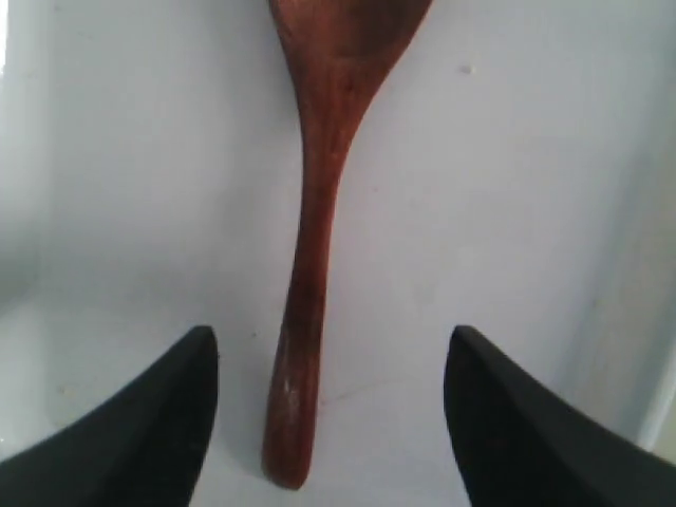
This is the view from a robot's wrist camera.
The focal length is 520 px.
Q: Estimate how far the point at column 214, row 173 lies from the wooden spoon near column 317, row 243 in the physical scene. I need it in m. No need to be exact.
A: Around 0.04 m.
Q: Estimate how far the point at column 519, row 67 lies from the point at column 190, row 461 in the physical scene. I need it in m. No need to be exact.
A: Around 0.12 m.
Q: Estimate how far the point at column 125, row 391 lies from the point at column 279, row 45 in the physical scene. I need it in m. No need to be exact.
A: Around 0.09 m.
